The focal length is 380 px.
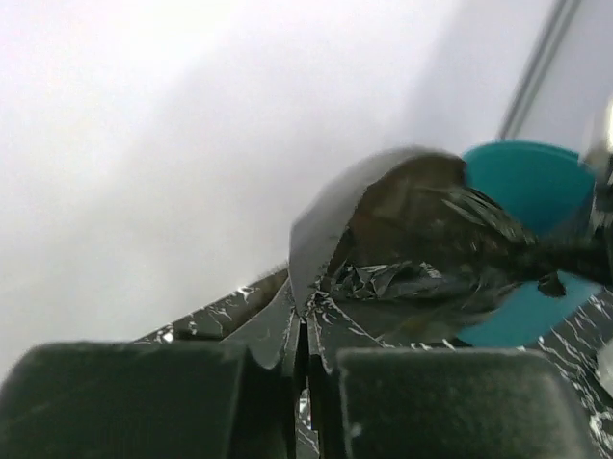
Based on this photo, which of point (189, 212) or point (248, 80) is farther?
point (189, 212)

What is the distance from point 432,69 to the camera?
23.77 inches

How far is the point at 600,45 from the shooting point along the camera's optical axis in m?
0.638

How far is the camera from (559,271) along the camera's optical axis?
1.166ft

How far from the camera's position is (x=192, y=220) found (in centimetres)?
54.5

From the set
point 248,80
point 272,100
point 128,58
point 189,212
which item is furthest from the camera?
point 189,212

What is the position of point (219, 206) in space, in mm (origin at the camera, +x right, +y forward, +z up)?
(-128, 553, 34)

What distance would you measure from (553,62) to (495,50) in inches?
5.82

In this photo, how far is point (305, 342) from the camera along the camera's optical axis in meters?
0.089

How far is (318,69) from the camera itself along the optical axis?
0.490 m

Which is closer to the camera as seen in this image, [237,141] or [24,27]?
[24,27]

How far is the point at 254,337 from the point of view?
82mm

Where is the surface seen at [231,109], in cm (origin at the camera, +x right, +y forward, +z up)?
(-9.2, 46.2, 14.8)

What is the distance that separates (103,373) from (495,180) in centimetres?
65.5

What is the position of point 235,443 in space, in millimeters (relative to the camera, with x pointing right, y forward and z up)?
(-6, 32, -19)

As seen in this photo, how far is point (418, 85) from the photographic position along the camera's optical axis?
0.610m

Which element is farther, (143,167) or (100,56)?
(143,167)

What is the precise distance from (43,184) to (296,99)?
0.313m

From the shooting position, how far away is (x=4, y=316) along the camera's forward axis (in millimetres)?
482

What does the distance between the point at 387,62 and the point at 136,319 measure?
56.7cm

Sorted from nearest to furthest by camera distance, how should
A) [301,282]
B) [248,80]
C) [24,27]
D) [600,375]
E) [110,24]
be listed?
1. [301,282]
2. [24,27]
3. [110,24]
4. [248,80]
5. [600,375]

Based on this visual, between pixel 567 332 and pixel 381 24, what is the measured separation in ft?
1.942

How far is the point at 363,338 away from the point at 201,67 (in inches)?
15.93
